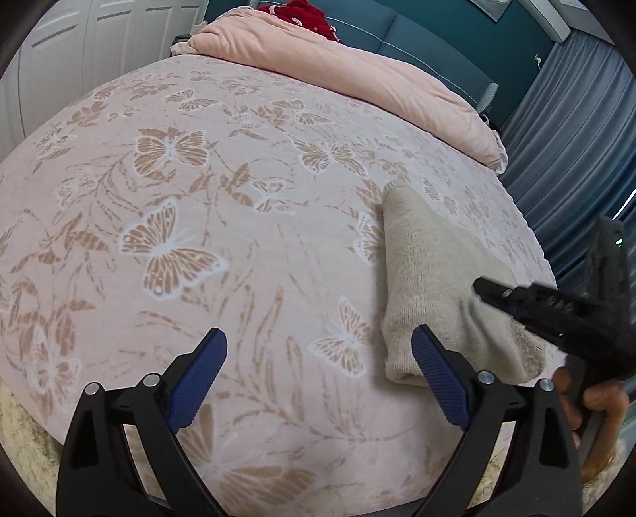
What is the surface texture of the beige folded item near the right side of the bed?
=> It has a soft, knitted-looking texture.
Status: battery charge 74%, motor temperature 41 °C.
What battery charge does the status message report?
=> 74%
Quick one: the spot at pixel x=512, y=196 nearer the lens than the spot at pixel x=423, y=177? True or false?
=> False.
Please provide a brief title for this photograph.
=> Robotic Grippers Beside a Patterned Bed
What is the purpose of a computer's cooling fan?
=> It moves air through the computer to carry heat away from its components.
How far is the spot at pixel x=510, y=261 located from the butterfly-print bedspread seen at x=199, y=199 in mm?
=> 748
Ranking the spot at pixel x=119, y=224 and the butterfly-print bedspread seen at x=199, y=199 by distance from the camera, which comes out farther?
=> butterfly-print bedspread seen at x=199, y=199
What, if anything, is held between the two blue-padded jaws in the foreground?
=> Nothing is held between the jaws, which are open.
